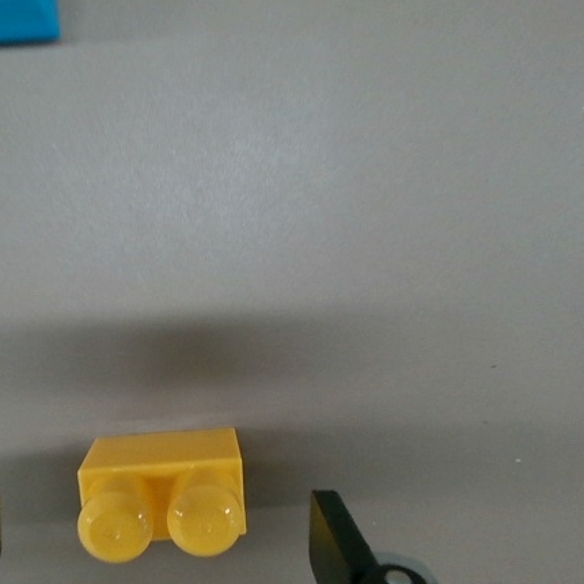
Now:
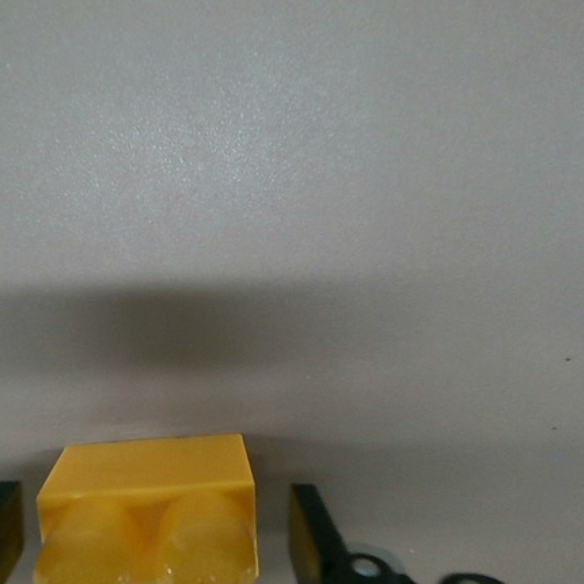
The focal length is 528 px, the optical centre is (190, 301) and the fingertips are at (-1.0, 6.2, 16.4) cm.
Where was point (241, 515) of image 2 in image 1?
[231, 484]
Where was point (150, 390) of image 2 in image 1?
[162, 394]
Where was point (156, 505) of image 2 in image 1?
[167, 477]
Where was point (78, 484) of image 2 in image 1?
[107, 463]
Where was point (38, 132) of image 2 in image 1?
[76, 194]
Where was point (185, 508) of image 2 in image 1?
[189, 479]
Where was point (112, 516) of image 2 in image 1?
[133, 485]
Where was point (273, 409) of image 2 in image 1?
[260, 408]
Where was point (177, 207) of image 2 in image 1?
[182, 251]
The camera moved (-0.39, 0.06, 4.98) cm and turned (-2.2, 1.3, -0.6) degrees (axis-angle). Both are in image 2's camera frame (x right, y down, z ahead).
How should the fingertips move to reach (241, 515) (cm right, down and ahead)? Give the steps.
Same point in image 1: (231, 484)
Lens distortion: small
Without the rotation = (231, 484) rotated by (2.2, -1.3, 0.6) degrees = (217, 462)
Parallax in y = 462 - 515 = -53 px
Pixels from centre = 462 - 301 = 161 px
Depth = (focal length * move down - pixels from centre * move ahead) / parallax = (528 * 0.06 - 161 * 4.98) / (-53) = (31.68 - 801.78) / (-53) = -770.1 / (-53) = 14.5 cm
Right of the camera = (x - centre x) * depth / focal length = (241 - 190) * 14.5 / 528 = 1.4 cm
Down from the camera = (y - centre y) * depth / focal length = (515 - 301) * 14.5 / 528 = 5.9 cm
From the fingertips = (right, down, depth) - fingertips = (1.4, 5.9, 14.5) - (-1.0, 6.2, 16.4) = (2.4, -0.3, -1.9) cm
Between the fingers? maybe
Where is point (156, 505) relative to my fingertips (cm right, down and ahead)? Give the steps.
Same point in image 1: (167, 477)
Lens distortion: small
Without the rotation = (167, 477) rotated by (2.2, -1.3, 0.6) degrees = (154, 455)
Parallax in y = 455 - 505 = -50 px
Pixels from centre = 455 - 301 = 154 px
Depth = (focal length * move down - pixels from centre * move ahead) / parallax = (528 * 0.06 - 154 * 4.98) / (-50) = (31.68 - 766.92) / (-50) = -735.24 / (-50) = 14.7 cm
Right of the camera = (x - centre x) * depth / focal length = (156 - 190) * 14.7 / 528 = -0.9 cm
Down from the camera = (y - centre y) * depth / focal length = (505 - 301) * 14.7 / 528 = 5.7 cm
From the fingertips = (right, down, depth) - fingertips = (-0.9, 5.7, 14.7) - (-1.0, 6.2, 16.4) = (0.1, -0.5, -1.7) cm
Between the fingers? yes
